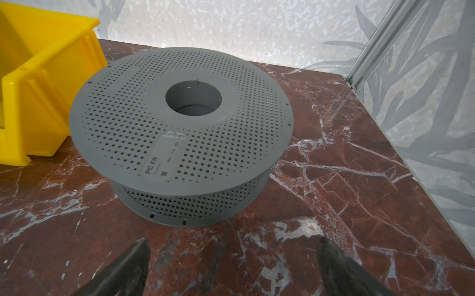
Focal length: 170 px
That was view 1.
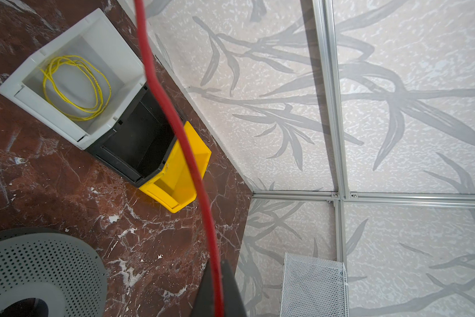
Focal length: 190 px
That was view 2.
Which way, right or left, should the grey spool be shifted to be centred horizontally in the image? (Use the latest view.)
right
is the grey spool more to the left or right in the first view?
left
